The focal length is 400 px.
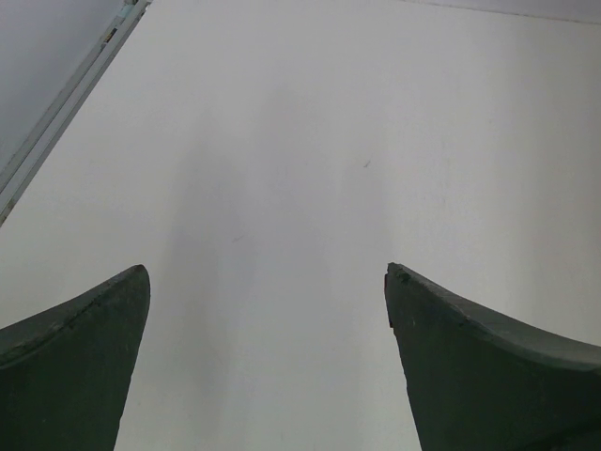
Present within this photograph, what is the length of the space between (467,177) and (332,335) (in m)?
0.162

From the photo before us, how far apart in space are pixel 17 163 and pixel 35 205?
7.8 centimetres

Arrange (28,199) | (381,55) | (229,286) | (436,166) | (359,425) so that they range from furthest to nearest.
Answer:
1. (381,55)
2. (436,166)
3. (28,199)
4. (229,286)
5. (359,425)

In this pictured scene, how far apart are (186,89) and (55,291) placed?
0.194 m

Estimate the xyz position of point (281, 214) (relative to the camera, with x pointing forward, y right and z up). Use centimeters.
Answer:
(27.6, -1.4, 0.7)

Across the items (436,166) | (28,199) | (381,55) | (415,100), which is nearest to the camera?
(28,199)

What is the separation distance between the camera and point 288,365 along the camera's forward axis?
0.222 metres

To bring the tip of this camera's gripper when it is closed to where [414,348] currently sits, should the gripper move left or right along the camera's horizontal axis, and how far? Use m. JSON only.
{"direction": "right", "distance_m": 0.047}

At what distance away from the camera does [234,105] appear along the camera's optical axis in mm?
330

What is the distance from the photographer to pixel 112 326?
0.354 feet

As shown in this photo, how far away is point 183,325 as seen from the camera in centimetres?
22.8

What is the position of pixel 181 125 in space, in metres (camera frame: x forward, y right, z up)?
(0.313, -0.094, 0.079)

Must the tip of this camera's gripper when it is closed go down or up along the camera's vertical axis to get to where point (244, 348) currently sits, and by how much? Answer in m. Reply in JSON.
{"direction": "down", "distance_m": 0.050}

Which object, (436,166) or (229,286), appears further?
(436,166)

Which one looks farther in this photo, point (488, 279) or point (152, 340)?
point (488, 279)

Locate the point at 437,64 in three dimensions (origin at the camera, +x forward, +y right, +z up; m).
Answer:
(0.379, 0.124, 0.148)

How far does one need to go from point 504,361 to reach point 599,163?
1.054ft

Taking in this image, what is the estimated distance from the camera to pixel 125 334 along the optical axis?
0.118 metres

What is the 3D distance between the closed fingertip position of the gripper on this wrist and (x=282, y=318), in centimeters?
9.4

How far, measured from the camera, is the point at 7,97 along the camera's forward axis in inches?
12.32

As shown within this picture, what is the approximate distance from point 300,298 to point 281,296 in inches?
0.47

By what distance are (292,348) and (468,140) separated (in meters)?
0.218

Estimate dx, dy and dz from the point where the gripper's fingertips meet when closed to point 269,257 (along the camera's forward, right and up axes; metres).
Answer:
(0.108, -0.008, -0.002)

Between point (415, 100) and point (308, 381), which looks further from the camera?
point (415, 100)

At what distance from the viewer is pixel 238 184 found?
0.940 ft

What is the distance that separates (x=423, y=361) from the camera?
0.384 ft

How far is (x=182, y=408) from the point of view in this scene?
20.4 centimetres
